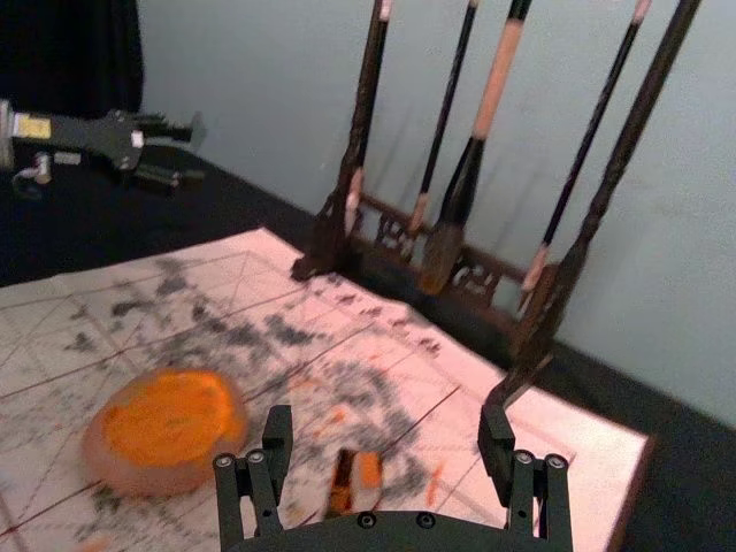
Taking depth into account, the spot at pixel (x=488, y=376) and the spot at pixel (x=214, y=369) are 237mm apart.
Seen from the camera, the spot at pixel (x=604, y=312) lies at a depth of 456mm.
The camera is separated from the spot at pixel (x=214, y=369) by 358mm.
In the depth comparison of the spot at pixel (x=702, y=238) and the spot at pixel (x=529, y=89), the closer one is the spot at pixel (x=702, y=238).
The distance between the lens and the spot at pixel (x=488, y=376) is 410mm.
Seen from the camera, of the spot at pixel (x=283, y=21) and the spot at pixel (x=604, y=232) the further one is the spot at pixel (x=283, y=21).
A straight line from the spot at pixel (x=702, y=238) to the spot at pixel (x=283, y=21) would be 590mm long.
